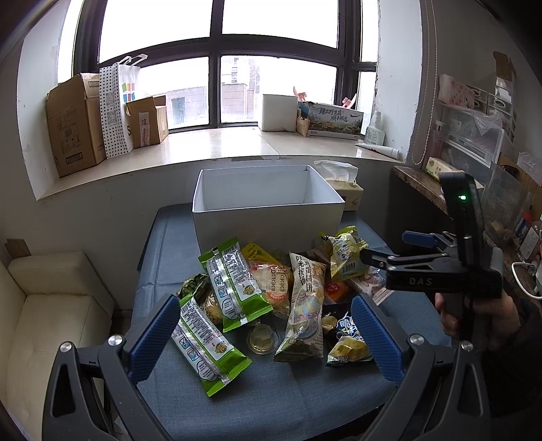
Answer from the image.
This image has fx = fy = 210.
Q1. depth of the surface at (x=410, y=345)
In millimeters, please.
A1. 62 mm

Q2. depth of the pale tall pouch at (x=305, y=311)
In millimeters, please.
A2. 268 mm

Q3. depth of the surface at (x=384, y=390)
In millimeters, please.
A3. 206 mm

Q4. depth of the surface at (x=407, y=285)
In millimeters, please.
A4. 147 mm

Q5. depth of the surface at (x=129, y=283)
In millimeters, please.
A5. 720 mm

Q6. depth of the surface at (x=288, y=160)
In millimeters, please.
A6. 588 mm

